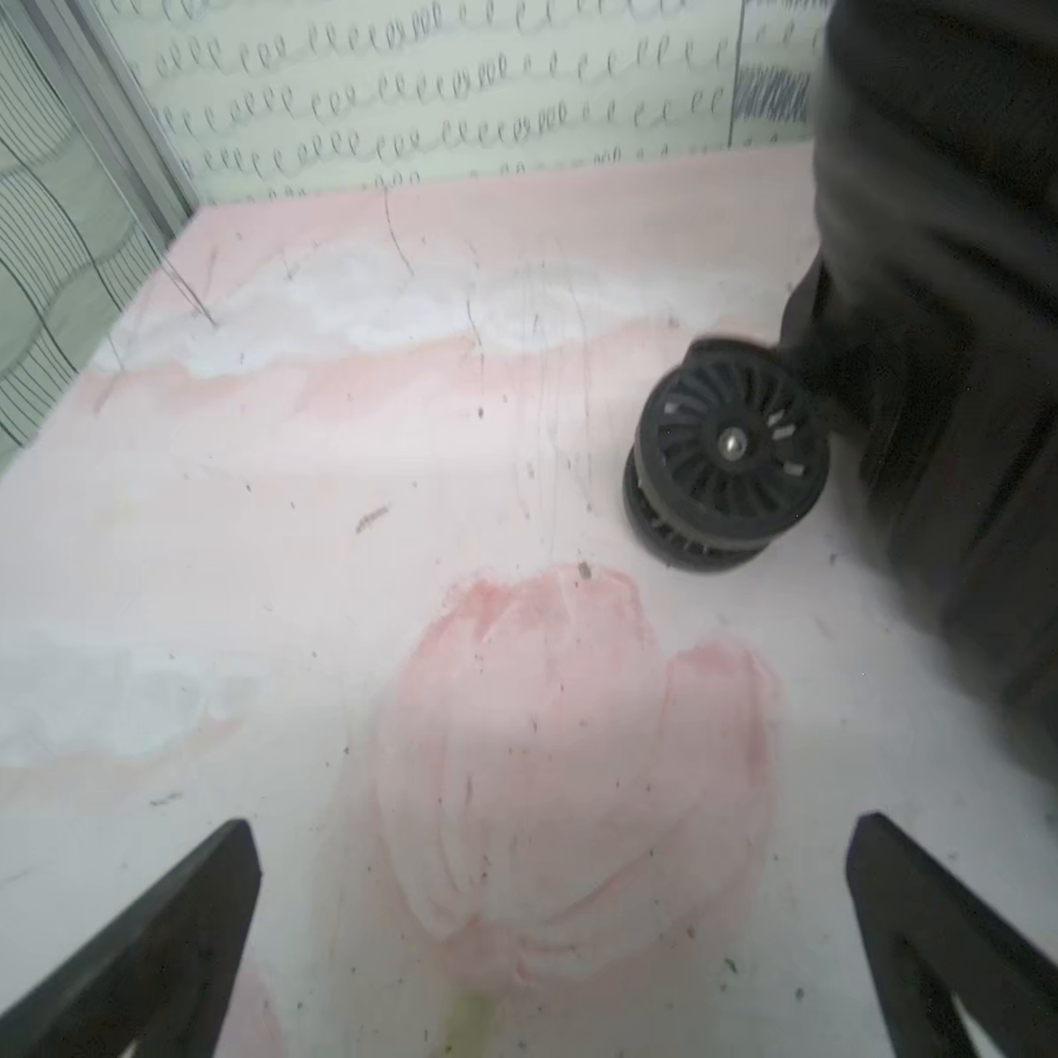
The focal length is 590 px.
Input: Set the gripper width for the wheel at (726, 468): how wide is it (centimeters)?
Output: about 6.2 cm
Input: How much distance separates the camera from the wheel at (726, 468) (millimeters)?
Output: about 157 mm
